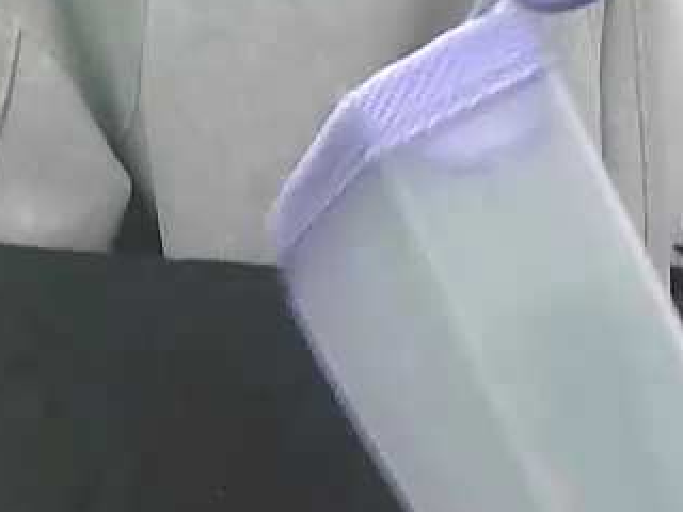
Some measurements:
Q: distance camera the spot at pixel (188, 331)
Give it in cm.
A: 44.0
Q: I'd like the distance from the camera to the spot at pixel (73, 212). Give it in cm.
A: 62.0
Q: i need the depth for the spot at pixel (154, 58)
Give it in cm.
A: 60.8
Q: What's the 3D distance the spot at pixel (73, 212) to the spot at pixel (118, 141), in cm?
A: 5.5
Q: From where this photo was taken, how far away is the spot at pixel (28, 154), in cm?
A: 60.4
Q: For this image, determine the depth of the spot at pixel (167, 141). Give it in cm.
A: 61.6
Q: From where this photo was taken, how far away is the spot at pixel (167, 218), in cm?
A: 64.0
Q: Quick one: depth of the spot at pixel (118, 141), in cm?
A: 62.7
